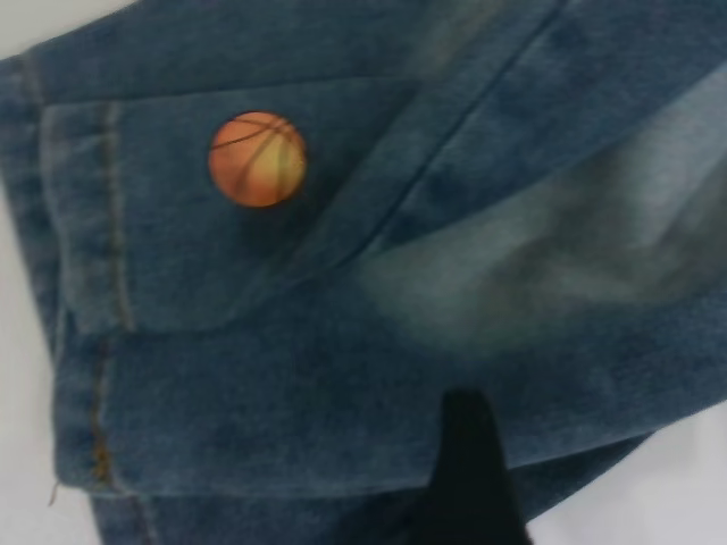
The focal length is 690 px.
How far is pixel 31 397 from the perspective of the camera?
0.752ft

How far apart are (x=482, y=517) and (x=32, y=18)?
239mm

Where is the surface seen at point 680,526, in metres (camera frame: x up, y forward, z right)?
(-0.067, 0.191, 0.084)

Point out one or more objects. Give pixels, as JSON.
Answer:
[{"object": "basketball", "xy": [258, 158]}]

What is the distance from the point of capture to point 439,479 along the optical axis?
0.314 feet

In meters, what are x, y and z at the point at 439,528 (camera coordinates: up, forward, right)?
(-0.030, 0.084, 0.008)

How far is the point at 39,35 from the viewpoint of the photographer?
244 mm

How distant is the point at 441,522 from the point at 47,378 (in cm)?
18.2

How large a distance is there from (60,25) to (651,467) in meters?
0.24

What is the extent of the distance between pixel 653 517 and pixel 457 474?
12.2cm

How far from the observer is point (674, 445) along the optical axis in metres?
0.19

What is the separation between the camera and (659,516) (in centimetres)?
19.2

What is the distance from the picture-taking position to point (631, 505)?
0.19m

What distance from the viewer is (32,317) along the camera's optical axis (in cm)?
23.1

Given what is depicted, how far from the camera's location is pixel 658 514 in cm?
19.2
